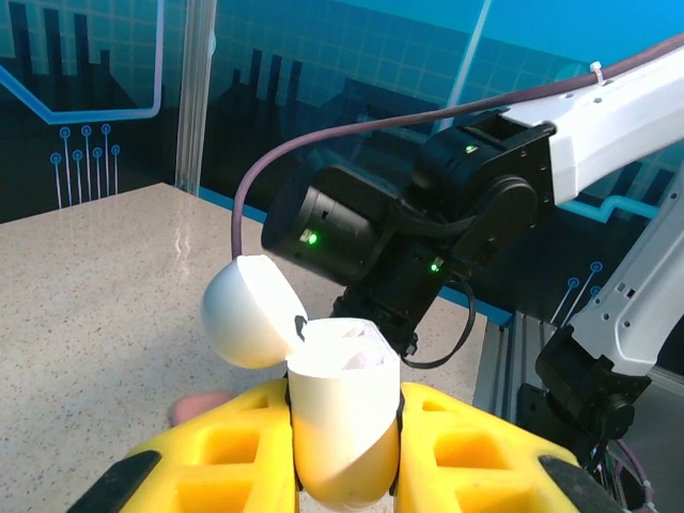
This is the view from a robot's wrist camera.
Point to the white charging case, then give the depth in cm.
342,412, 7.0 centimetres

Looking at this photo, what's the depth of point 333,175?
22.9 centimetres.

